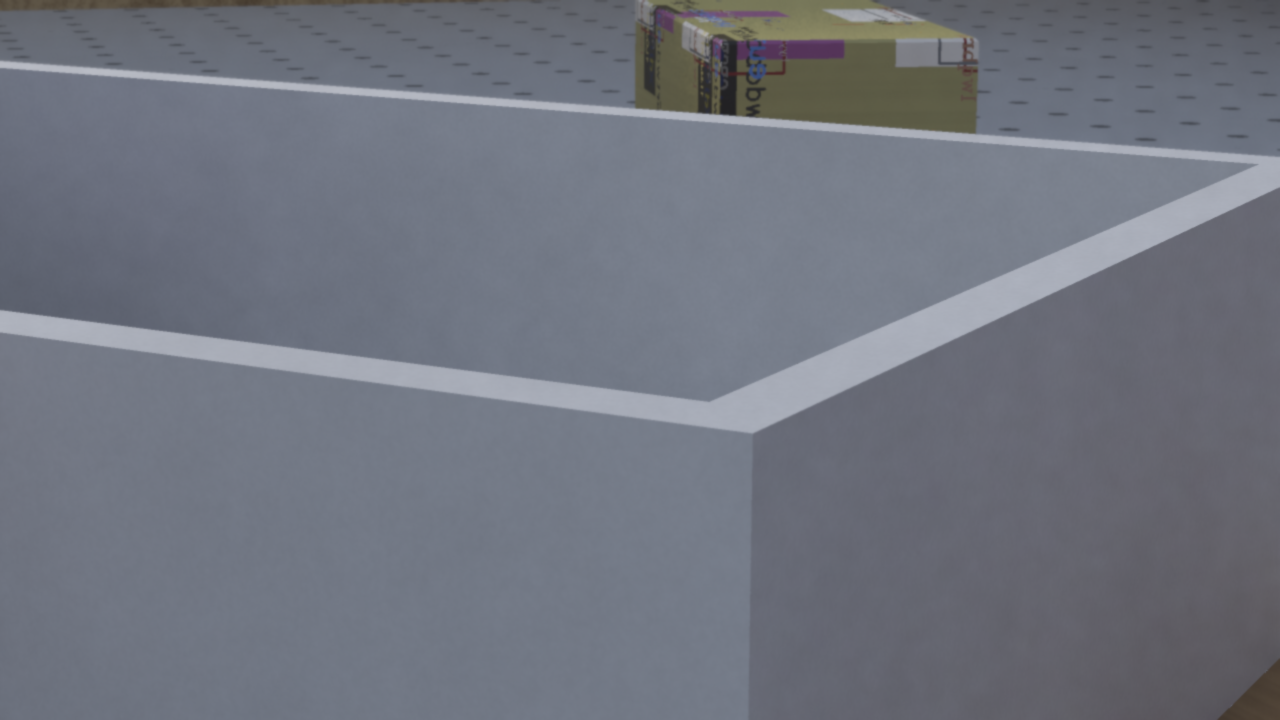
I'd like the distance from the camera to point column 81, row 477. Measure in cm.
29.1 centimeters

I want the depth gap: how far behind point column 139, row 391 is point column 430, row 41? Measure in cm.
104.1 centimeters

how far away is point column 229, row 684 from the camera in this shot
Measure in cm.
28.6 centimeters

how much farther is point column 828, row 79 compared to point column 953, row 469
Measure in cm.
36.4 centimeters

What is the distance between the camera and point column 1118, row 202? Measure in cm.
43.1 centimeters

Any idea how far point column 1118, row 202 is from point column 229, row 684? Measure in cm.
19.5 centimeters

